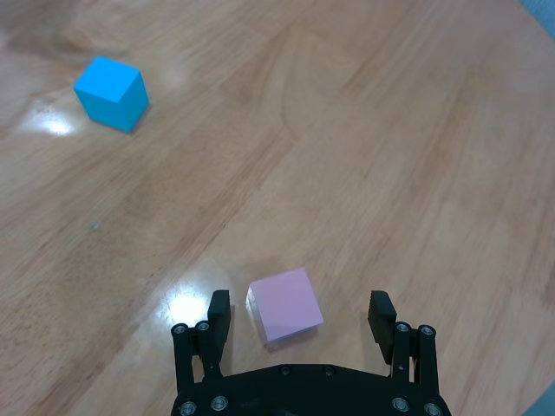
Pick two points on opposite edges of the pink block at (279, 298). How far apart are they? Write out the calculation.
Real span ≈ 3.0 cm
Edges: (271, 275), (293, 335)
Apparent span = √((293 − 271)² + (335 − 275)²) = 64 px
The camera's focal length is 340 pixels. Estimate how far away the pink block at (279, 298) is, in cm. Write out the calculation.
Distance from the camera = focal length × real span ÷ apparent span = 340 × 3.0 ÷ 64 = 15.9 cm
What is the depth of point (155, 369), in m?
0.177
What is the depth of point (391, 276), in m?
0.215
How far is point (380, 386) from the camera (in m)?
0.105
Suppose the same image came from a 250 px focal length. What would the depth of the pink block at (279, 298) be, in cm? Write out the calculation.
Distance from the camera = focal length × real span ÷ apparent span = 250 × 3.0 ÷ 64 = 11.7 cm
